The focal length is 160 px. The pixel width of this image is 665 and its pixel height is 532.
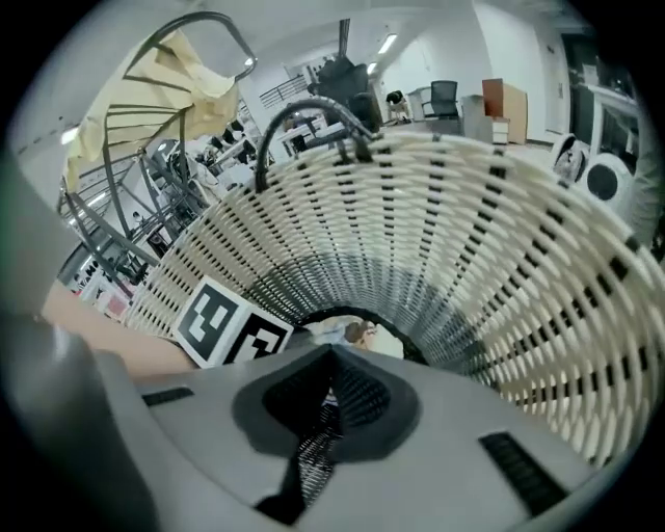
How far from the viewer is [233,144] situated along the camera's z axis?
1.958m
